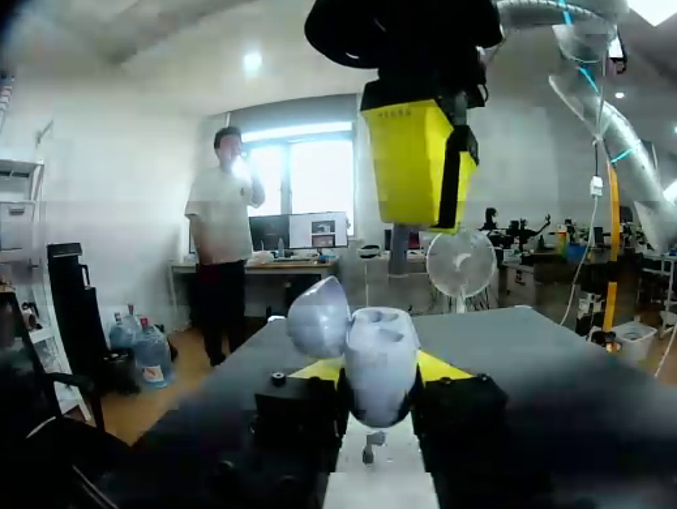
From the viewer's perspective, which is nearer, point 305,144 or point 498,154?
point 498,154

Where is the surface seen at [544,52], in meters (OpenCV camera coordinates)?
(1.886, -1.974, 1.523)

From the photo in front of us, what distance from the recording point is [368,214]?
281.8 cm

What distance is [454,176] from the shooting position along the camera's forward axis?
0.102m

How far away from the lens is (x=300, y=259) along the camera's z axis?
2.364 m

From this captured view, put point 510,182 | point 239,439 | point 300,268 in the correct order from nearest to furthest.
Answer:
point 239,439 → point 300,268 → point 510,182

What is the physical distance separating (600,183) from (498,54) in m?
2.134

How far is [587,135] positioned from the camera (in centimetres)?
204.9

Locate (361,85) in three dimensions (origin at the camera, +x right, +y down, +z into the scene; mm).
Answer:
(192, -1789, 2515)

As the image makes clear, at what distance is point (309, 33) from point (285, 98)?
310.7 centimetres

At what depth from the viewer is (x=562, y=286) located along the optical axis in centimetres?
118.5

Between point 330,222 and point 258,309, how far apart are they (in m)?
1.293

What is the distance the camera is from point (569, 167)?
7.198 ft

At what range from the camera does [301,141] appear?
9.617ft

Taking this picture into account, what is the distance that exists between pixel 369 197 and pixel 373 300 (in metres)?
1.055

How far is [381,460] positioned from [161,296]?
2.791 metres

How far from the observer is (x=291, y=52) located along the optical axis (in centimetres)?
195.1

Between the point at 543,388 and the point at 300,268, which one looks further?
the point at 300,268

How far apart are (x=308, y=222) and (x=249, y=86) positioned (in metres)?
1.612

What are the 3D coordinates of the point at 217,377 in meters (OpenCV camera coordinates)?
(-0.201, 0.196, 0.381)

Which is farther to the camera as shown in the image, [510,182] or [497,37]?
[510,182]

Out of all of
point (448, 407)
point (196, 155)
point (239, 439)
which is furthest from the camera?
point (196, 155)

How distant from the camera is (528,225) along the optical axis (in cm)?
241.5
